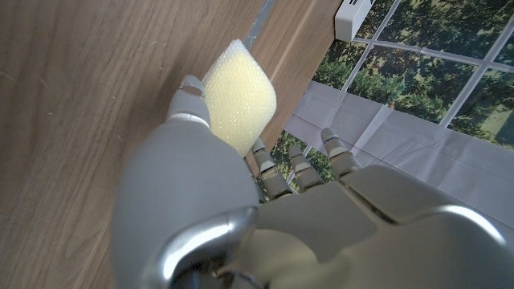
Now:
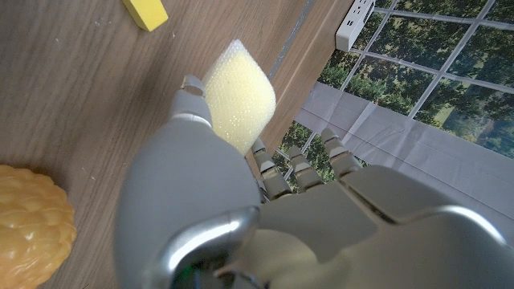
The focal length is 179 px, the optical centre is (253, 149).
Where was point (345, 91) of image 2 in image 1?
[349, 91]
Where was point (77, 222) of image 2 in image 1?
out of view
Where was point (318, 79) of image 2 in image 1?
[313, 78]
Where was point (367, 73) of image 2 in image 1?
[377, 68]
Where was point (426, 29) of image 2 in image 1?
[459, 5]
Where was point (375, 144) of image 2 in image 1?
[393, 164]
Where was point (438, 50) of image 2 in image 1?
[480, 31]
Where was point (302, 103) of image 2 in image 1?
[293, 108]
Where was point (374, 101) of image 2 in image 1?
[389, 104]
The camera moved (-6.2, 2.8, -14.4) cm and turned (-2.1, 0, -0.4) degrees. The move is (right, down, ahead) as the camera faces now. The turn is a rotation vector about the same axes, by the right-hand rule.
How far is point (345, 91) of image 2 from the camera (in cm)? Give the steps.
Same point in image 1: (349, 91)
Lens distortion: small, but non-square pixels can throw off triangulation
Depth by eye ≈ 58.6 cm
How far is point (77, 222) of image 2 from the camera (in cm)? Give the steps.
Same point in image 1: out of view, so can't triangulate
Depth by eye ≈ 24.3 cm
